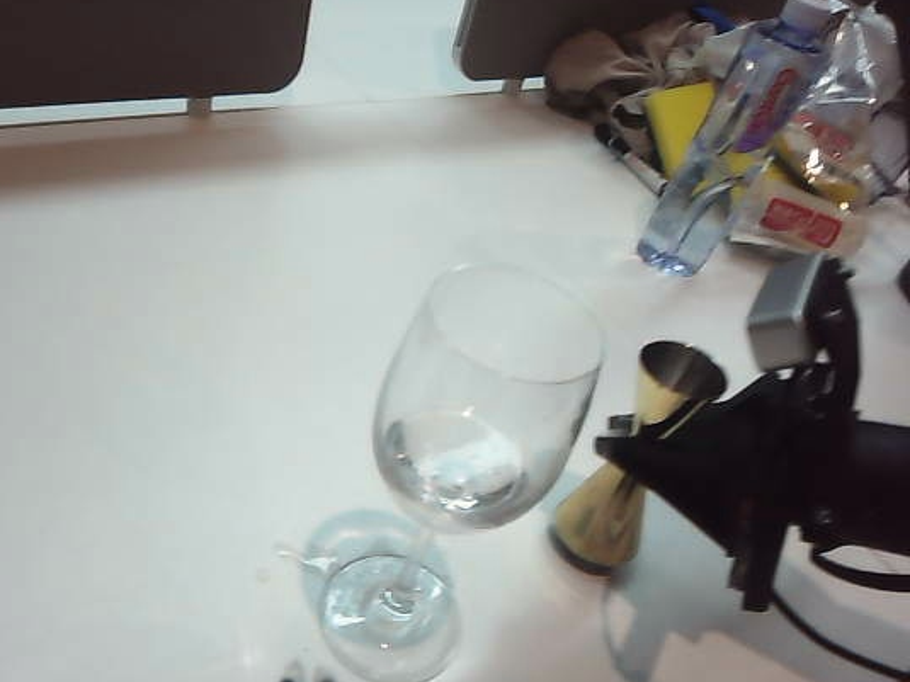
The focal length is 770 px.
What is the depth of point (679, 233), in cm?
69.1
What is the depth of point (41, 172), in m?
0.624
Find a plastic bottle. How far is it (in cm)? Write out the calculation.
Location: (779, 62)
Edges: (707, 115), (769, 151)
Size in pixels = sqrt((769 - 707)^2 + (151 - 115)^2) = 72 px
Real size ≈ 5.7 cm
Depth = focal length * real size / size in pixels = 770 * 5.7 / 72 = 61.0 cm
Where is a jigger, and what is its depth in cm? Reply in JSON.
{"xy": [597, 521], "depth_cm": 43.2}
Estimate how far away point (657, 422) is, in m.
0.389
